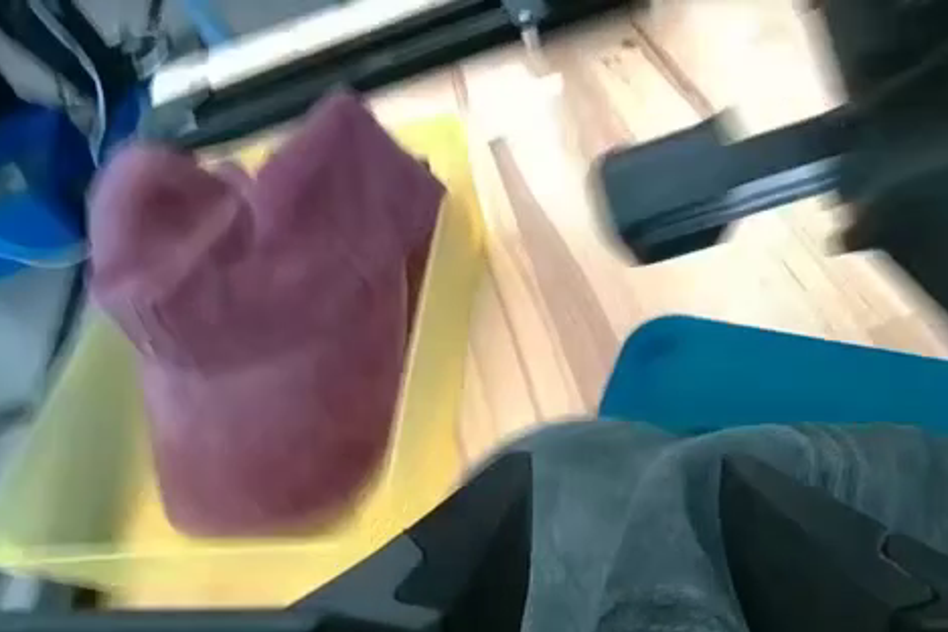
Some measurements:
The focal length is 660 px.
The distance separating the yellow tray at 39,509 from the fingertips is thirty centimetres.
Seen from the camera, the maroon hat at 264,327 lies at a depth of twenty-nine centimetres.
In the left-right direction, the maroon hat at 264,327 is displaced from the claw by fourteen centimetres left.
